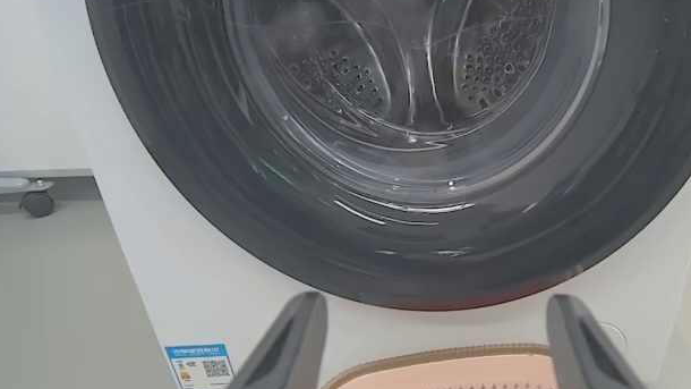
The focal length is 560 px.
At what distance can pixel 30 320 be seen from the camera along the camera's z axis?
0.92 m

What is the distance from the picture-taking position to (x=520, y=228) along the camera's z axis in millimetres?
474

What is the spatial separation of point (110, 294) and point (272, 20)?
2.098ft

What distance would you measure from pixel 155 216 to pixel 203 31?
7.13 inches

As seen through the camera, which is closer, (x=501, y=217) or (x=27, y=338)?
(x=501, y=217)

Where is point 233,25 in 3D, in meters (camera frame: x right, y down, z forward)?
(-0.088, -0.137, 0.496)

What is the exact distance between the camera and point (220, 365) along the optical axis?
24.88 inches

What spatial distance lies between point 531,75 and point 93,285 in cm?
81.2

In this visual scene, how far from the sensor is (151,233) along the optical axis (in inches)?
22.29

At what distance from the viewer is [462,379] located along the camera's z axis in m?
0.55

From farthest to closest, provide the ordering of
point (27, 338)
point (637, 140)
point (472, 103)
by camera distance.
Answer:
point (27, 338)
point (472, 103)
point (637, 140)

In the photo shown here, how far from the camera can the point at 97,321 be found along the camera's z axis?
897mm

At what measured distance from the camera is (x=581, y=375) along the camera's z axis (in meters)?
0.07

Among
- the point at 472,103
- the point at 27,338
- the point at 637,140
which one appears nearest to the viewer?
the point at 637,140

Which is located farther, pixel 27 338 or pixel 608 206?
pixel 27 338

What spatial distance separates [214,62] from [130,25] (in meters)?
0.06

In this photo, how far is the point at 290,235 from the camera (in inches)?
20.18

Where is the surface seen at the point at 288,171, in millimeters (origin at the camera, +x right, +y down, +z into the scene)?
(-47, -18, 508)

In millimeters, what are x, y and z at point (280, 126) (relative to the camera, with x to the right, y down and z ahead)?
(-55, -59, 525)

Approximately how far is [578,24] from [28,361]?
2.727ft

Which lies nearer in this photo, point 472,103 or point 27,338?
point 472,103

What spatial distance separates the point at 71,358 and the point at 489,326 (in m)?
0.60

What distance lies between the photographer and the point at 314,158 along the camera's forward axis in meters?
0.53
